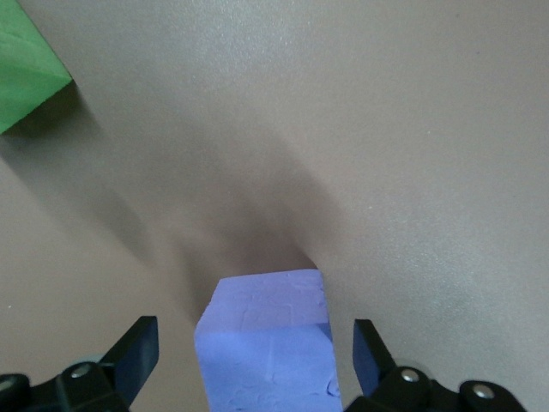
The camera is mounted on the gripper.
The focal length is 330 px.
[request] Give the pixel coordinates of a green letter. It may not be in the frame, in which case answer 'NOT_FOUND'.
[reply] NOT_FOUND
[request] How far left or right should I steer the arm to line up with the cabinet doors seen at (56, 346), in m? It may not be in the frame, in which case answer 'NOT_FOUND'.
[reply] NOT_FOUND
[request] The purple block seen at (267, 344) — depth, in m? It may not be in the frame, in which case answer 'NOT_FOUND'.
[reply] 0.138
